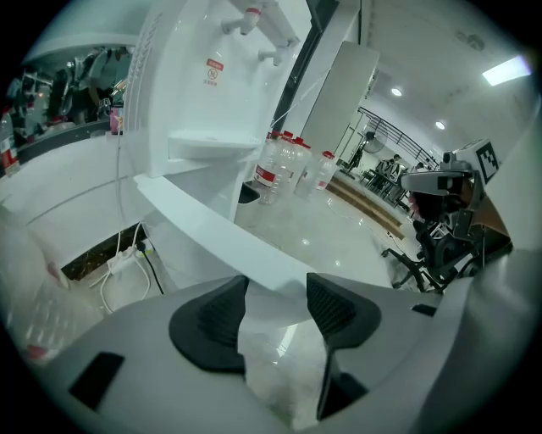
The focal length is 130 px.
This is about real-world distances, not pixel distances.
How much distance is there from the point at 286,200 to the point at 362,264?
784 mm

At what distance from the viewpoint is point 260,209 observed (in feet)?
2.85

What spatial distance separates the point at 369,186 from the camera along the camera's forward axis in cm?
246.9

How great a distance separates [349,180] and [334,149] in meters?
1.32

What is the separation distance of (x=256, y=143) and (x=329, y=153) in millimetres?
1026

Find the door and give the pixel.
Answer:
(221, 232)

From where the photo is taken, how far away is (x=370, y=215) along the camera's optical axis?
67.24 inches

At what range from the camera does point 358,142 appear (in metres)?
1.28

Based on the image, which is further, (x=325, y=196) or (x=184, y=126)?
(x=325, y=196)

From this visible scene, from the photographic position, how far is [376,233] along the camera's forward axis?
1312mm

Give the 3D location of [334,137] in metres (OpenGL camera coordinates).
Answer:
(0.659, 0.804, -1.149)

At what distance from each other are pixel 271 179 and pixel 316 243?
1.657 feet

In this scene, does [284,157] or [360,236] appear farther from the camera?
[360,236]

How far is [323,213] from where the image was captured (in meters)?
1.18

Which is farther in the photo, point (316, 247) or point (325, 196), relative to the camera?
point (325, 196)

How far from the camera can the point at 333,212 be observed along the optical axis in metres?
1.28

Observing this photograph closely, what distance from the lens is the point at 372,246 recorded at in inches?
40.53

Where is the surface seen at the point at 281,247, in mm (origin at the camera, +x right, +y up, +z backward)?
(51, -177, -674)
